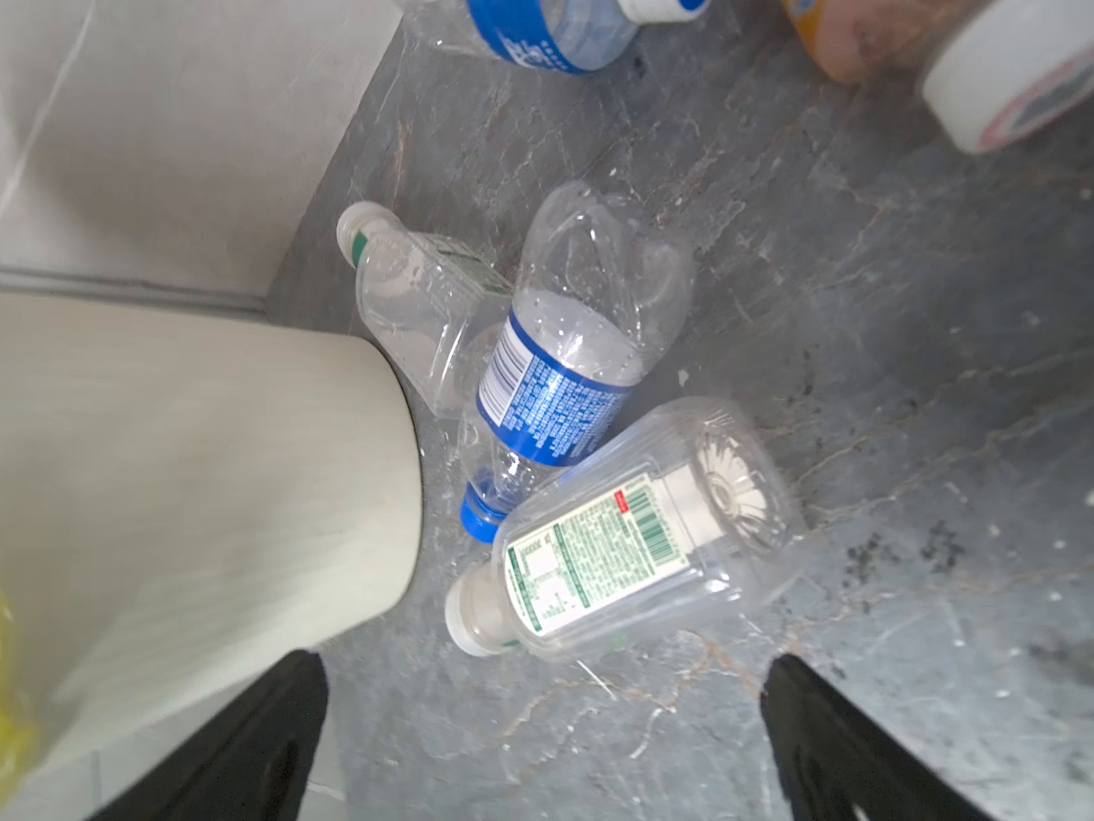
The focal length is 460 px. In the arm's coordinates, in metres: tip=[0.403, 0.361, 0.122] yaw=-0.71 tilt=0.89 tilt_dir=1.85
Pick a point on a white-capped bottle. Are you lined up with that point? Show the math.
White-capped bottle: pixel (656, 540)
Going straight down, the gripper lands at: (668, 596)
Gap right in the image ≈ -0.002 m
Gap up in the image ≈ 0.015 m
Image right, in the arm's axes = (cos(yaw), sin(yaw)) = (cos(-0.71), sin(-0.71)) = (0.758, -0.652)
Image up, in the arm's axes = (-sin(yaw), cos(yaw)) = (0.652, 0.758)
Move = gap right × image right + gap up × image up = -0.002 × (0.758, -0.652) + 0.015 × (0.652, 0.758) = (0.008, 0.013) m
Target = tip + move = (0.403, 0.361) + (0.008, 0.013) = (0.411, 0.374) m
Distance to move = √(0.008² + 0.013²) = 0.015 m
Lined up (within 0.02 m)? 0.015 < 0.02, so yes
